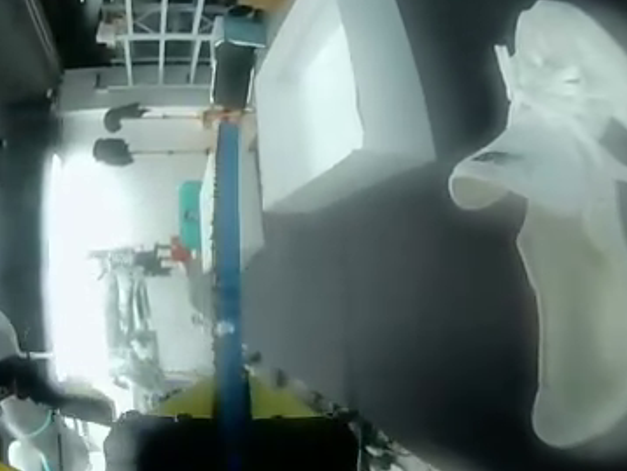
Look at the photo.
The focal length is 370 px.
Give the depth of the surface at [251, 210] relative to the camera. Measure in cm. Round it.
approximately 109 cm
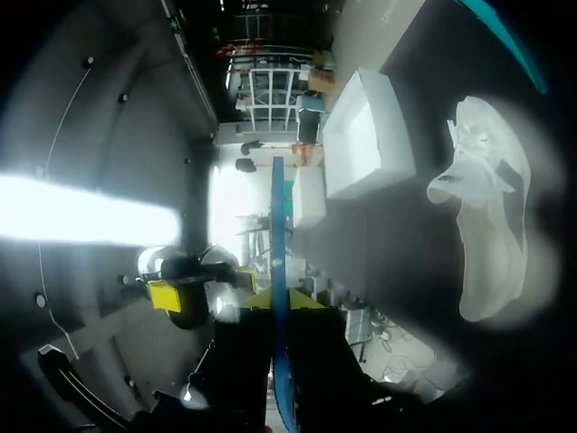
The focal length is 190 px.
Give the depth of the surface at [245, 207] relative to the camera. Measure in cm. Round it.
approximately 458 cm
